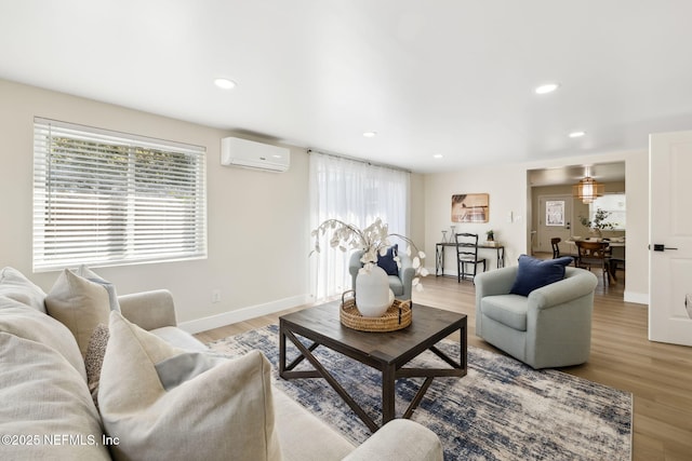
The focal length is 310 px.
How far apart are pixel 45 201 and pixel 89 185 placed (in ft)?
0.98

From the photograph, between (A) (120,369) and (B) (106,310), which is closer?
(A) (120,369)

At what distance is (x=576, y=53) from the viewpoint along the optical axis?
186 centimetres

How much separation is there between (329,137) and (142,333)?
328cm

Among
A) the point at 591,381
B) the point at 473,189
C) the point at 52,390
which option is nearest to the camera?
the point at 52,390

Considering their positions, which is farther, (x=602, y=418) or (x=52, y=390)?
(x=602, y=418)

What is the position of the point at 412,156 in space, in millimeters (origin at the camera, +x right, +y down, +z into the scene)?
(1014, -1137, 4789)

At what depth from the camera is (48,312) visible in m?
1.28

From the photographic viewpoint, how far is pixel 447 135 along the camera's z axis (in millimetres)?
3633

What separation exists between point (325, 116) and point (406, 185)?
3.33m

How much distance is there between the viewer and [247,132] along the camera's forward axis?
11.5ft

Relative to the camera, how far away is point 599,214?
8.27m

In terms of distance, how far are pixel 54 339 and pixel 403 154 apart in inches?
175

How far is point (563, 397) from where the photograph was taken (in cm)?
207

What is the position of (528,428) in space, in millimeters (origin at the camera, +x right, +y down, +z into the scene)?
(1031, 1120, 1778)

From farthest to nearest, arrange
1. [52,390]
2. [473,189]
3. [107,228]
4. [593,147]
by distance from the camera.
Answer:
[473,189]
[593,147]
[107,228]
[52,390]

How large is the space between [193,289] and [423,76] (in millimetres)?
2876

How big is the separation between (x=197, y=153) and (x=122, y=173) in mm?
705

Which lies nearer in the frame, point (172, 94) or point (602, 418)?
point (602, 418)

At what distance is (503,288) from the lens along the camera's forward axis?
9.87 feet

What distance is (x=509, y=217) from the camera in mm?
5547

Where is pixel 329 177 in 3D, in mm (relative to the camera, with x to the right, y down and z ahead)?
(-240, -758, 4492)

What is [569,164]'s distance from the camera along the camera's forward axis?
4898 mm
